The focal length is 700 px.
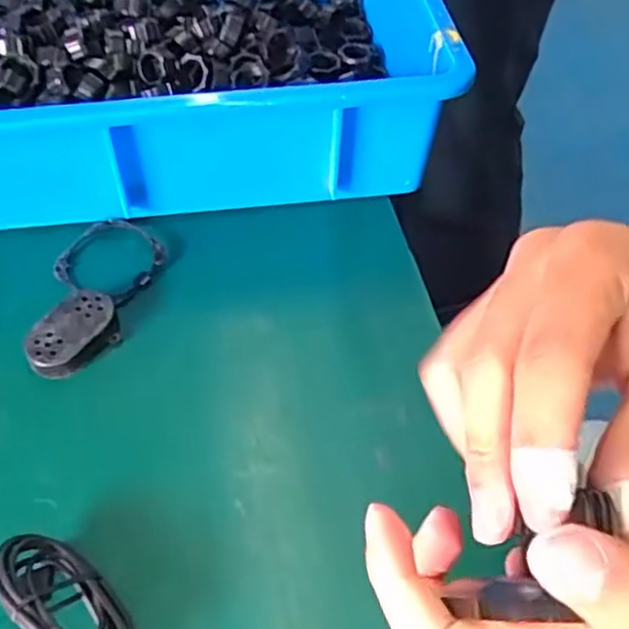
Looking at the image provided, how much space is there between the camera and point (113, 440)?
34.8cm

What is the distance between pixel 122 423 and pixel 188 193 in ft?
0.52

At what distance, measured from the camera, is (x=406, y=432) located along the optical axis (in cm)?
36.5

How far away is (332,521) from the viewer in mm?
329

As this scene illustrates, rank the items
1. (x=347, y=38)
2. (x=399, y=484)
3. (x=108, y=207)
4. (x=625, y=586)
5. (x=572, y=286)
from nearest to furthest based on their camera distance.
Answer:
(x=625, y=586) → (x=572, y=286) → (x=399, y=484) → (x=108, y=207) → (x=347, y=38)

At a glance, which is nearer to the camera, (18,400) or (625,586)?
(625,586)

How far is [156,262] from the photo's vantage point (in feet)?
1.38

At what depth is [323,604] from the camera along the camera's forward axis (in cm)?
30.7

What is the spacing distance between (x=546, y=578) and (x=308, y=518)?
18.0cm

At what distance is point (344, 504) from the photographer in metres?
0.34

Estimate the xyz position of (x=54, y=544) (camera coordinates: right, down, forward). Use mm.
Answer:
(-116, 102, 306)

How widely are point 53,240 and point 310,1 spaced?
295 mm

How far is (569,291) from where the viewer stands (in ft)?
0.65

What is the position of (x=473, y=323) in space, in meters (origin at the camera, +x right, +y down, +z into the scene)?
(0.049, 0.003, 0.224)

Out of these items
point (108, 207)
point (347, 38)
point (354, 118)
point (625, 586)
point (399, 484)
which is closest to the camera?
point (625, 586)

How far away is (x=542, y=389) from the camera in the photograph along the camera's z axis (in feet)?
0.61

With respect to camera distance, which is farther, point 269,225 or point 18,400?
point 269,225

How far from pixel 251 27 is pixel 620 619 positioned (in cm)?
46.2

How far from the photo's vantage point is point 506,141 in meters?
0.87

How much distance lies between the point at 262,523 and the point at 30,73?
1.082 ft

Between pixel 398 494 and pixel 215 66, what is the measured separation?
30.8 centimetres

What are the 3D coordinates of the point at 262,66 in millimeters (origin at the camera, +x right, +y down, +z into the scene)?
(-36, -169, 475)

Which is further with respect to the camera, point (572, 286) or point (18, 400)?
point (18, 400)
